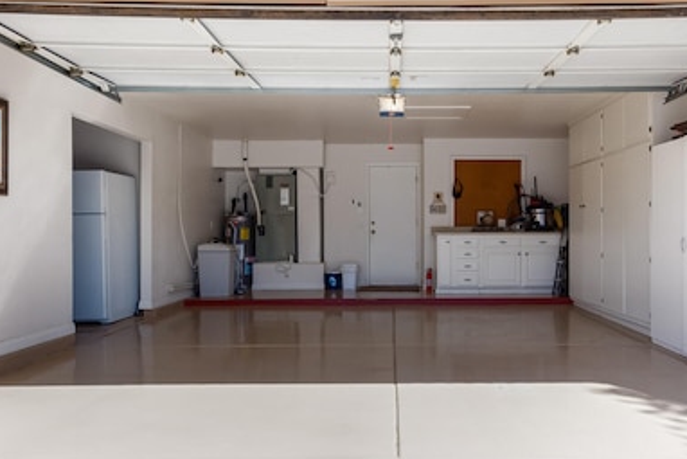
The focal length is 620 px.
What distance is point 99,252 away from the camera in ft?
22.2

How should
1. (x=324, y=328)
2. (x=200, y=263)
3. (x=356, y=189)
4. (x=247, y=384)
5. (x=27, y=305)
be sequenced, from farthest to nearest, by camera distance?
(x=356, y=189) > (x=200, y=263) > (x=324, y=328) > (x=27, y=305) > (x=247, y=384)

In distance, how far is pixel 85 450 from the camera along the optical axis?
9.99 ft

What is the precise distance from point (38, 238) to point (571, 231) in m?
6.40

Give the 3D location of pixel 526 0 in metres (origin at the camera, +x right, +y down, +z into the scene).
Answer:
(0.81, -1.01, 2.71)

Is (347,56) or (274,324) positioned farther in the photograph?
(274,324)

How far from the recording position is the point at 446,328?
6.52m

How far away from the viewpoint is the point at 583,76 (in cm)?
544

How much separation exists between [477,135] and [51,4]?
728 cm

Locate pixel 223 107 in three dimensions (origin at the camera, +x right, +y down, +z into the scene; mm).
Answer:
(-1403, -1454, 7539)

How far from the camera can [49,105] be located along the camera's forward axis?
5.39m

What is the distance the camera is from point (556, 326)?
6.50 meters

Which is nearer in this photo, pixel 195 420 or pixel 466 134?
pixel 195 420

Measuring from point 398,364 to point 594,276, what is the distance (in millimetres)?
3643

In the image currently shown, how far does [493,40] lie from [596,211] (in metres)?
3.72

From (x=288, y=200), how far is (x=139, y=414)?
7013 millimetres

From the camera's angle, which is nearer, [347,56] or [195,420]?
[195,420]

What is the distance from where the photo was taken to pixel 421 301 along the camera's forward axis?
8.48 metres

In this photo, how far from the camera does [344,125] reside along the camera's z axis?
8.83 meters

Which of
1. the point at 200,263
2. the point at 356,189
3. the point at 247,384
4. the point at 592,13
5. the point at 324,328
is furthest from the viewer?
the point at 356,189

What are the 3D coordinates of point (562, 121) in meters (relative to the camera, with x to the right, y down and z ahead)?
(2.99, -1.47, 8.28)

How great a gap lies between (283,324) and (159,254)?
2.01 metres

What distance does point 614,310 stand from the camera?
666cm
